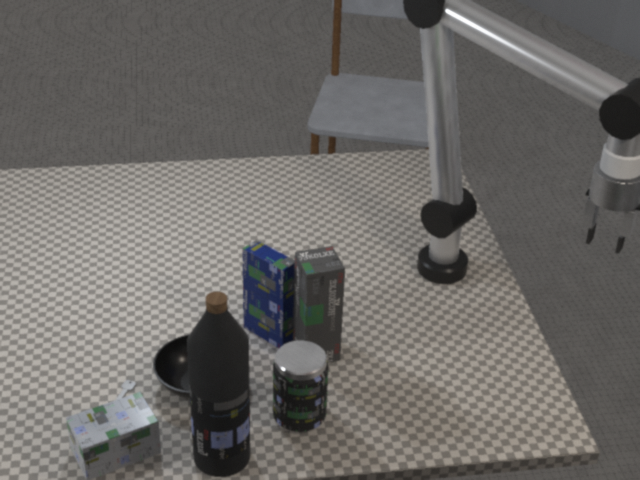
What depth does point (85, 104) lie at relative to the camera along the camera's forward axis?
443.9 cm

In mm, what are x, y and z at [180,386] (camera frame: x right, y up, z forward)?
(-232, -243, 1727)

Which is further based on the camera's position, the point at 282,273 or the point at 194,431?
the point at 282,273

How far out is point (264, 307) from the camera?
1.793 metres

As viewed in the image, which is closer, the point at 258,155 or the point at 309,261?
the point at 309,261

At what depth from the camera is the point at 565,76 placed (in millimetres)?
1618

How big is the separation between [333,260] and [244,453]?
0.343 metres

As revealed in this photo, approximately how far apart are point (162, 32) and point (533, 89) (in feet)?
5.908

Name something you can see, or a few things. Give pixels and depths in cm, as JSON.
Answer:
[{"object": "box", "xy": [268, 293], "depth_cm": 176.8}]

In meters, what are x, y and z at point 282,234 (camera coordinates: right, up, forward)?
(-0.076, 0.011, 2.103)

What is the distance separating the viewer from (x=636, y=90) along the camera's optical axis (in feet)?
5.131

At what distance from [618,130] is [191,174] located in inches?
39.96

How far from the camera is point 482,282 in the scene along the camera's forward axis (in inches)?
78.43

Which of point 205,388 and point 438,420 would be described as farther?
point 438,420

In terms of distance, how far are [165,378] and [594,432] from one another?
1627mm

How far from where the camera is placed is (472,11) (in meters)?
1.696

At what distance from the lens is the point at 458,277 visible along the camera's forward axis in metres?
1.980

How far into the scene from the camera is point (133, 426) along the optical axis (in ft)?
5.118
